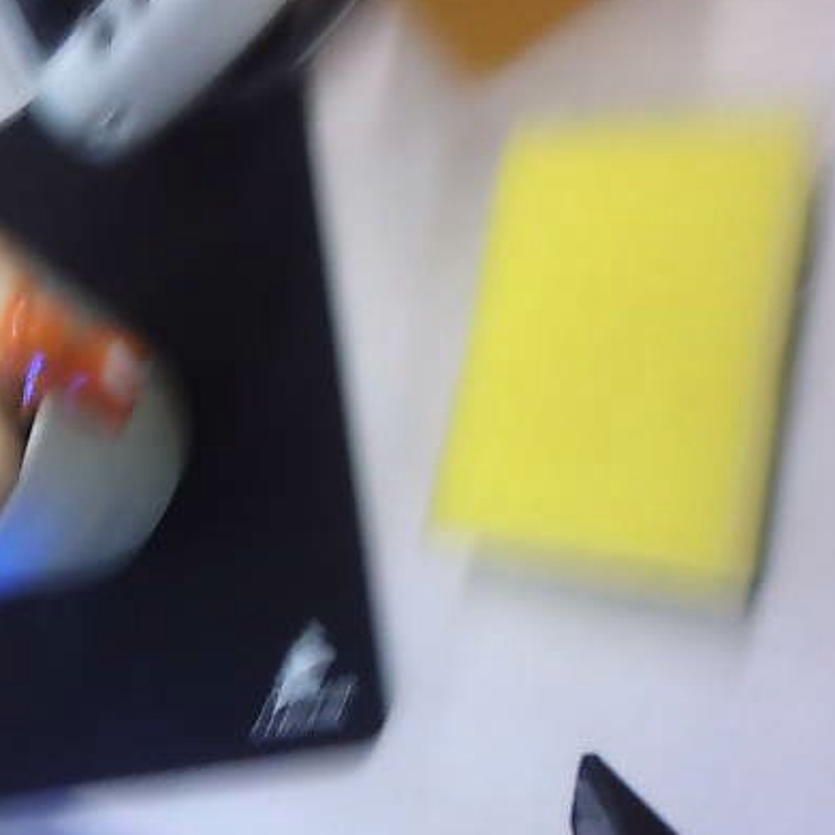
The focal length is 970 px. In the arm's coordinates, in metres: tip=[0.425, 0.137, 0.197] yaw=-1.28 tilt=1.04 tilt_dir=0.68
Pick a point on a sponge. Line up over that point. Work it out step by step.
Sponge: pixel (607, 458)
Where the gripper would land: (639, 782)
Error right in the picture ≈ 0.011 m, ignoring height (the point only appears left of the landing spot because of the viewpoint)
Error up in the picture ≈ 0.065 m
Picture right, in the arm's axes = (cos(yaw), sin(yaw)) = (cos(-1.28), sin(-1.28)) = (0.287, -0.958)
Picture up, in the arm's axes = (-sin(yaw), cos(yaw)) = (0.958, 0.287)
Move = error right × picture right + error up × picture up = 0.011 × (0.287, -0.958) + 0.065 × (0.958, 0.287) = (0.065, 0.008) m
New position = tip + move = (0.425, 0.137) + (0.065, 0.008) = (0.490, 0.145) m
Length of the move = √(0.065² + 0.008²) = 0.065 m
Already lined up (within 0.02 m)? 0.065 ≥ 0.02, so no
